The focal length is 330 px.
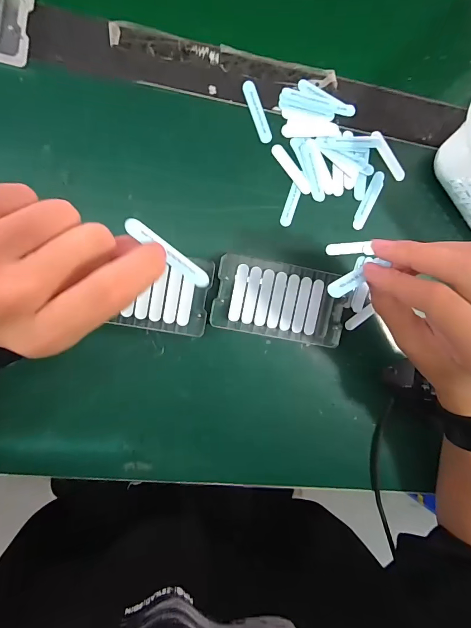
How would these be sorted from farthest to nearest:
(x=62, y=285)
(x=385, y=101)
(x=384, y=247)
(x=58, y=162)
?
(x=385, y=101) > (x=58, y=162) > (x=384, y=247) > (x=62, y=285)

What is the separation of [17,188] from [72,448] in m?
0.23

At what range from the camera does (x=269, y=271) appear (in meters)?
0.29

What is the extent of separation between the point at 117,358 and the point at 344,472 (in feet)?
0.83

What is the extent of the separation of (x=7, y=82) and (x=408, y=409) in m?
0.45

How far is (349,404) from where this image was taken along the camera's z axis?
0.33m

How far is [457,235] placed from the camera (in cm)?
32.3

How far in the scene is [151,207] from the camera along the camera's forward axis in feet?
0.92

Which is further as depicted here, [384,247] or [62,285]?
[384,247]

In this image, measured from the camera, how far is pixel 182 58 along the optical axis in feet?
0.90

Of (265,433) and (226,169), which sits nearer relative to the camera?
(226,169)

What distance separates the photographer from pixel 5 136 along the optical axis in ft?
0.88

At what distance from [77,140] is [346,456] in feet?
1.26

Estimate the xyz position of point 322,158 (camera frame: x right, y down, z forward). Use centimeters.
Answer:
(7.9, -14.1, 29.5)

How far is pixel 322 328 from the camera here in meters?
0.31

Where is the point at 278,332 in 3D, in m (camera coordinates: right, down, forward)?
(0.040, 0.017, 0.299)

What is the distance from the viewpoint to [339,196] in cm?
30.4

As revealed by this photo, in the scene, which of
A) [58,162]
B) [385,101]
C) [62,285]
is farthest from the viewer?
[385,101]

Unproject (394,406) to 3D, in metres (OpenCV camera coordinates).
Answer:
(0.158, 0.093, 0.326)

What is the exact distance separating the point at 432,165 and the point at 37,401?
0.42 m

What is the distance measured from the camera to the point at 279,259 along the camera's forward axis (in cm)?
30.2

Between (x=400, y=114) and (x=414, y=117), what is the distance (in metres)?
0.02

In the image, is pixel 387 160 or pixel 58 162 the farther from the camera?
pixel 387 160
